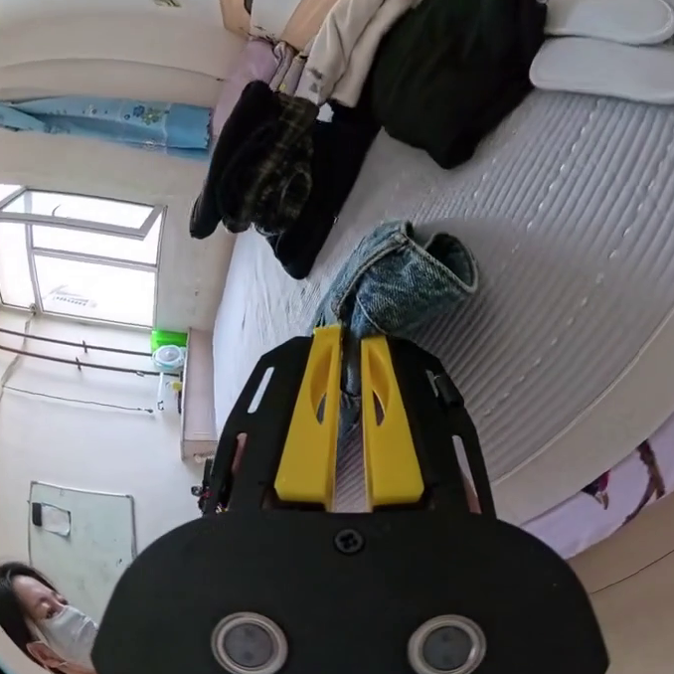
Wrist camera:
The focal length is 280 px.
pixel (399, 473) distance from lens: 0.06 meters
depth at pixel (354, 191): 0.21 meters
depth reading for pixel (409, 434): 0.07 meters
